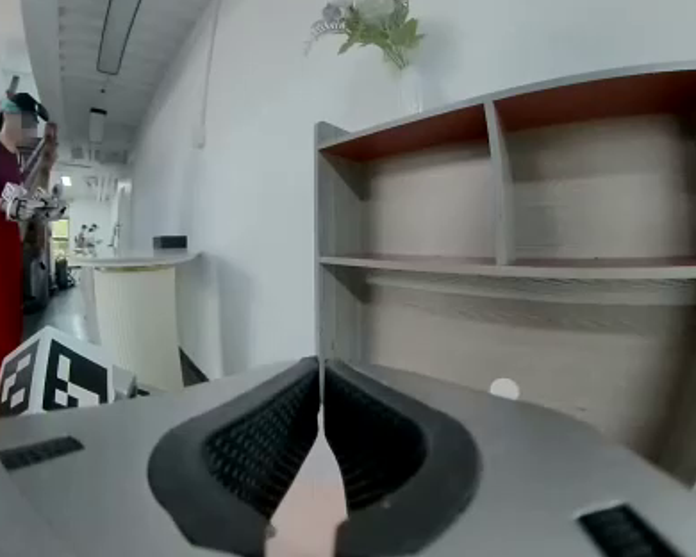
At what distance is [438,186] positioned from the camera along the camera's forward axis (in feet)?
1.549

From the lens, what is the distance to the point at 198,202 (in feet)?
4.051

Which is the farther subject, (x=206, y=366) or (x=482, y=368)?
(x=206, y=366)

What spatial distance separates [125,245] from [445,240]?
4.552m

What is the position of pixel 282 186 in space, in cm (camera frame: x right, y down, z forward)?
(-19.8, -27.7, 76.8)

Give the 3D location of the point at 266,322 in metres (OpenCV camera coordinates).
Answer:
(-0.272, 0.154, 0.901)

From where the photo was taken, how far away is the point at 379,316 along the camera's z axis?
59.0 centimetres

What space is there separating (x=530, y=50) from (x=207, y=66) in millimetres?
1628

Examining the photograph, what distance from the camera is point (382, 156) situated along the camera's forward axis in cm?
52.2

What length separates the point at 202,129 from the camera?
116.1 centimetres

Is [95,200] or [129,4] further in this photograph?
[95,200]

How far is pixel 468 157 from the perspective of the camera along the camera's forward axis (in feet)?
1.402

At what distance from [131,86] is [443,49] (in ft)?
11.414

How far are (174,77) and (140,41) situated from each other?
1.749ft

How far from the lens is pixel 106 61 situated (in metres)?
1.194

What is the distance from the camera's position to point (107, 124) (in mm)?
2615

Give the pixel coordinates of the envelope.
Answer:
(302,536)

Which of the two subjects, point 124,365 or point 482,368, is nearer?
point 482,368
